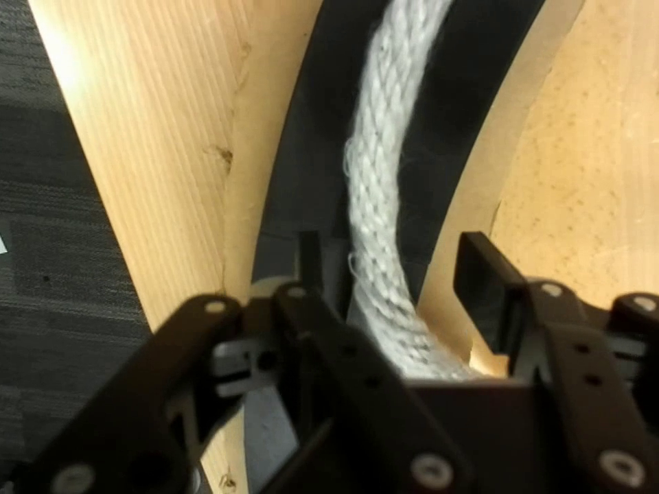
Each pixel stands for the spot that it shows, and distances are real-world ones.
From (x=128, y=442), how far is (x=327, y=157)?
4.50 inches

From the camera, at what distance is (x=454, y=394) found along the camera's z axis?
9.3cm

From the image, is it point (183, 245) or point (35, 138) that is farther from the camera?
point (35, 138)

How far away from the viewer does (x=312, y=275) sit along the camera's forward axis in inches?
5.38

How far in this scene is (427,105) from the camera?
167mm

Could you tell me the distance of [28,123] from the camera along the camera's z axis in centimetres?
113.3

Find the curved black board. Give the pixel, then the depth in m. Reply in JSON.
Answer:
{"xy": [303, 158], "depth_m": 0.169}

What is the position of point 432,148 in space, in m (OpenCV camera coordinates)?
(0.034, -0.033, 0.171)

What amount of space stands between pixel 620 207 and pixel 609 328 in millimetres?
169

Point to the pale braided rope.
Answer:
(382, 138)

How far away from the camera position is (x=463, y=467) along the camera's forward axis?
0.233 feet

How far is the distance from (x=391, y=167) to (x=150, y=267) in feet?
0.512

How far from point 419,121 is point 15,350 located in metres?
1.458

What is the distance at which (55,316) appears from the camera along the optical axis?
1275 mm

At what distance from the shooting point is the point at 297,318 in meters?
0.111

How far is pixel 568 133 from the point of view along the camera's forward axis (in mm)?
252

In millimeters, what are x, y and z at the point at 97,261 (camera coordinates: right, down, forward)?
(-584, 35, 1238)

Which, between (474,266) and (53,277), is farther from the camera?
(53,277)

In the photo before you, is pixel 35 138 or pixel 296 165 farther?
pixel 35 138
